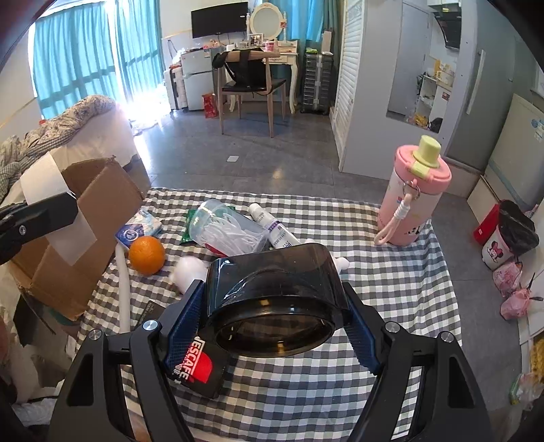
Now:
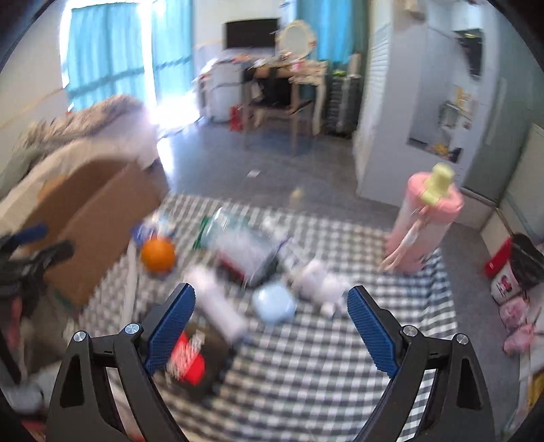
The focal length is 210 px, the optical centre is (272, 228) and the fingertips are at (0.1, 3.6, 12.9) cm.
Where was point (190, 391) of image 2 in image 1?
[200, 391]
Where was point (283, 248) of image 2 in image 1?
[273, 231]
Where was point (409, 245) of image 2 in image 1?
[402, 218]
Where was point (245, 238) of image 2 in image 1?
[234, 225]
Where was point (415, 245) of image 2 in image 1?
[407, 217]
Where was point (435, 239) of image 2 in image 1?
[426, 210]
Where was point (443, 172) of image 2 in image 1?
[431, 144]
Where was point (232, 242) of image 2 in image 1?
[222, 230]
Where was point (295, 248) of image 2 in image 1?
[286, 230]
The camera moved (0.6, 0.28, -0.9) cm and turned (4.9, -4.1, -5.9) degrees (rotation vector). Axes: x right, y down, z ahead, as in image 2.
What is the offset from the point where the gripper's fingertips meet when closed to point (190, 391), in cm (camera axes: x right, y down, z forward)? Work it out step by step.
In image 1: (200, 391)
Lens distortion: too large to triangulate
Estimated depth ~ 15.6 cm
Right of the camera ~ -8.5 cm
Down from the camera ~ 17.0 cm
Offset = (right, down, depth) - fingertips = (-8.5, 17.0, 15.6) - (0.1, 3.6, 12.9) = (-8.6, 13.4, 2.7) cm
Is that point where the fingertips would close? no
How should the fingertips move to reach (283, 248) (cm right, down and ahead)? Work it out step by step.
In image 1: (273, 231)
Lens distortion: small
Without the rotation = (273, 231) rotated by (-4.9, 4.1, 5.9) degrees = (287, 250)
Parallax in x = 287 - 283 = 4 px, too small to triangulate
Estimated depth ~ 31.6 cm
Right of the camera = (x - centre x) * depth / focal length = (283 - 272) * 31.6 / 210 = 1.7 cm
Down from the camera = (y - centre y) * depth / focal length = (248 - 228) * 31.6 / 210 = 3.0 cm
Offset = (right, down, depth) - fingertips = (1.7, 3.0, 31.6) - (0.1, 3.6, 12.9) = (1.6, -0.6, 18.7) cm
Is that point where the fingertips would close? no
